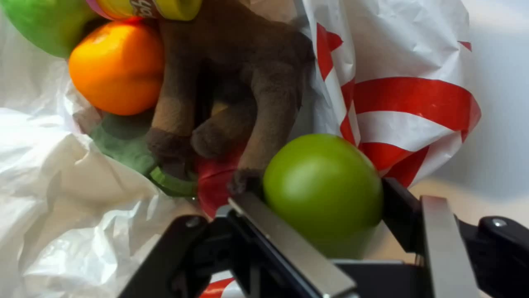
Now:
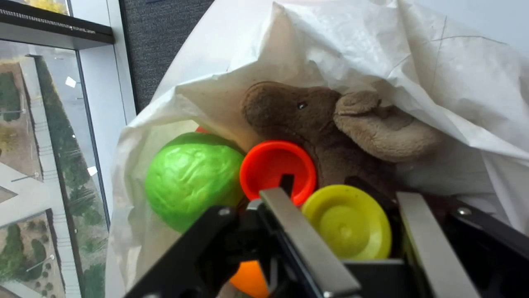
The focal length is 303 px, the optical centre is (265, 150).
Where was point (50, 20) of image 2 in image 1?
out of view
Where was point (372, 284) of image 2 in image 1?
on the gripper
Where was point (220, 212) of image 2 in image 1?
on the gripper
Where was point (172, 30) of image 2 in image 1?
out of view
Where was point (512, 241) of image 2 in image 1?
on the gripper
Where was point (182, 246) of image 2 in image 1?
on the gripper
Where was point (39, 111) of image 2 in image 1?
out of view
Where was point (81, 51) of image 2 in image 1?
out of view
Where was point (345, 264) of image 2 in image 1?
on the gripper
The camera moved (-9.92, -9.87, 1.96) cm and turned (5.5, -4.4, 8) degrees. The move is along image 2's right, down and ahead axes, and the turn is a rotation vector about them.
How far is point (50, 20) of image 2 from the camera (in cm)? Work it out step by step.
Same point in image 1: out of view, so can't triangulate
Depth ≈ 86.6 cm
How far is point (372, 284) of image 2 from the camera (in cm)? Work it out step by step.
Same point in image 1: it moves with the camera, so can't triangulate
Depth ≈ 8.3 cm
